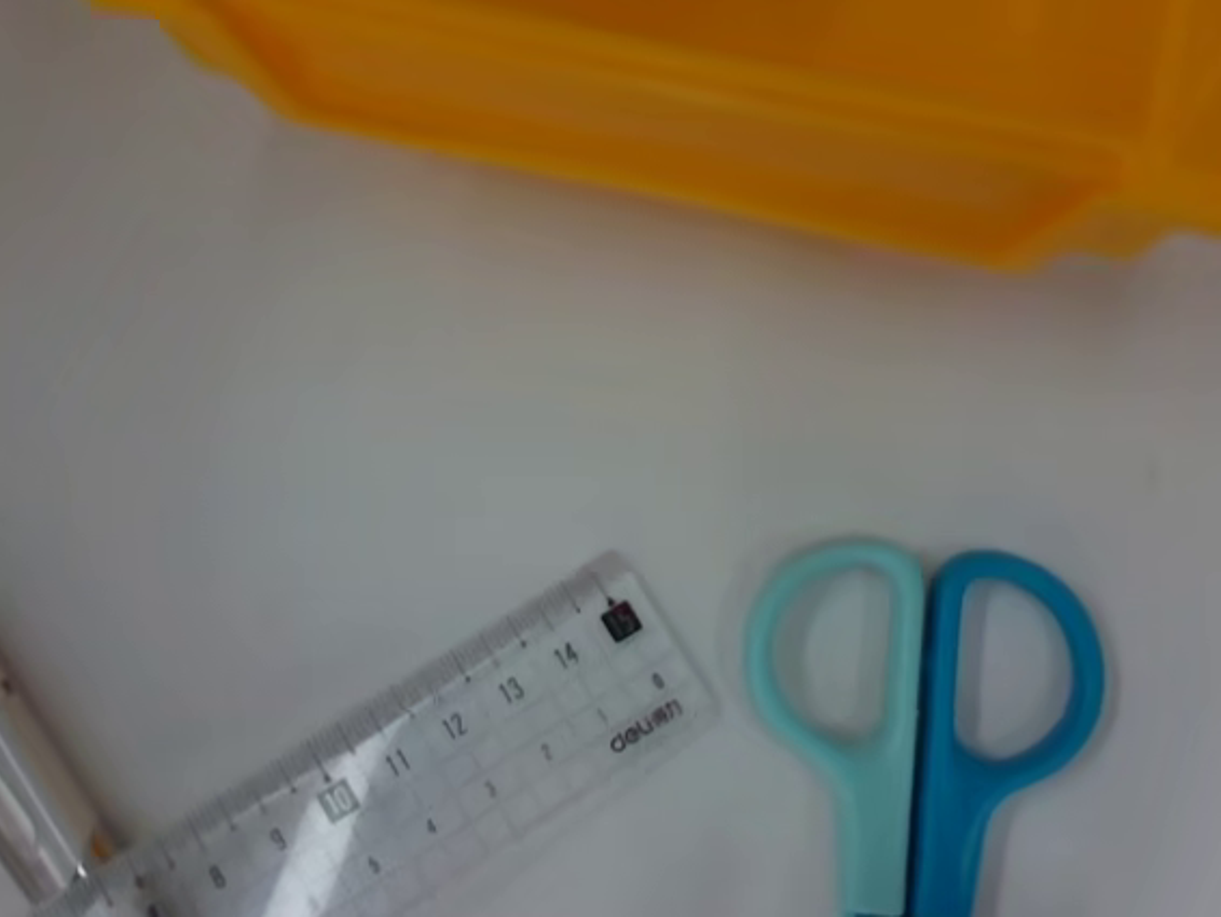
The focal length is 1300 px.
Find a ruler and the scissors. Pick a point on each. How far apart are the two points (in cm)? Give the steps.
Ruler: at (447, 777), depth ≈ 20.2 cm
Scissors: at (879, 775), depth ≈ 19.7 cm
Gap in the image plane ≈ 6.5 cm
Depth gap = 20.2 − 19.7 = 0.5 cm
Straight-line distance = √(gap in the image plane² + depth gap²) = √(6.5² + 0.5²) = 6.5 cm
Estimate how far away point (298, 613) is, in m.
0.208
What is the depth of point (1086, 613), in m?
0.201
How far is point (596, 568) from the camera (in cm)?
20.7
